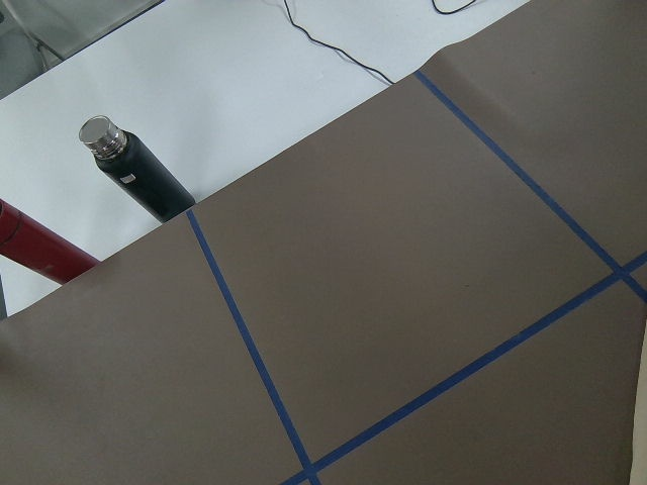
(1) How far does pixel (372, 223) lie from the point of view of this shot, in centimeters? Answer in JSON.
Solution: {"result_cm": 61.5}
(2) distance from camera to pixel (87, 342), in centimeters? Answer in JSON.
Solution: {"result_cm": 63.8}
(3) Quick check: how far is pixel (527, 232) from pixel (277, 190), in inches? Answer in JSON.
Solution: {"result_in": 13.2}
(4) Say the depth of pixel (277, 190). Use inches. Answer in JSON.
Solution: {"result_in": 26.5}
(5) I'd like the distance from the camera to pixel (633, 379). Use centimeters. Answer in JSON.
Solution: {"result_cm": 46.8}
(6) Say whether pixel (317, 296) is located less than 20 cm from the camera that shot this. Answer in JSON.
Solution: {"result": false}
